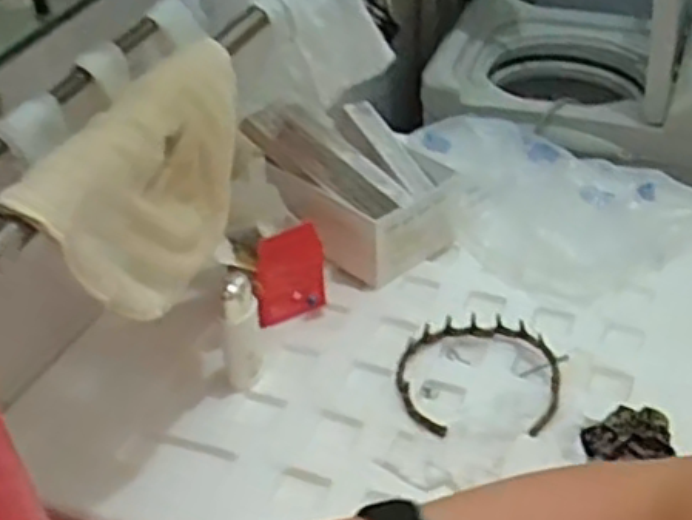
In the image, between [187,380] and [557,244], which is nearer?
[187,380]

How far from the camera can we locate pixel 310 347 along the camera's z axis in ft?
2.802

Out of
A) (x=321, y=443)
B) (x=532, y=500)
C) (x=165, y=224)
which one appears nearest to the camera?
(x=532, y=500)

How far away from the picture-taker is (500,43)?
148.1cm

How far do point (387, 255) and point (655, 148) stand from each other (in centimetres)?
48.2

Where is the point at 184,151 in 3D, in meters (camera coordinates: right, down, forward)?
(-0.110, -0.073, 0.686)

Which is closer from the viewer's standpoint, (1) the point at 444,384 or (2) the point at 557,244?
(1) the point at 444,384

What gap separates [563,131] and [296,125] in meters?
0.449

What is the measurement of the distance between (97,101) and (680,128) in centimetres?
76.6

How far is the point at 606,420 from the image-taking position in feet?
2.481

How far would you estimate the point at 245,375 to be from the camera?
31.17 inches

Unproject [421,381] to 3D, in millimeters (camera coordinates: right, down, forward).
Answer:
(68, 109, 817)

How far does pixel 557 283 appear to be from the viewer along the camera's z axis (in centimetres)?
94.0

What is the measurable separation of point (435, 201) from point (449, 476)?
0.319 m

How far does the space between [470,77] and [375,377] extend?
0.639 meters

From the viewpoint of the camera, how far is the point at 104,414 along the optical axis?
0.814 metres

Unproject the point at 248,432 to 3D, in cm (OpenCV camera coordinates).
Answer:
(-7.7, 14.1, 76.1)

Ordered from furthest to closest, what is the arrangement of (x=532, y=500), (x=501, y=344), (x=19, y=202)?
(x=501, y=344), (x=19, y=202), (x=532, y=500)

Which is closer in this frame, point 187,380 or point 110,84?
point 110,84

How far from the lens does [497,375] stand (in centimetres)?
80.0

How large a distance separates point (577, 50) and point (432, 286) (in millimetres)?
730

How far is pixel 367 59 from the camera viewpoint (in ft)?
2.877

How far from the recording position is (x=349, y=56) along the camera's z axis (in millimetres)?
869
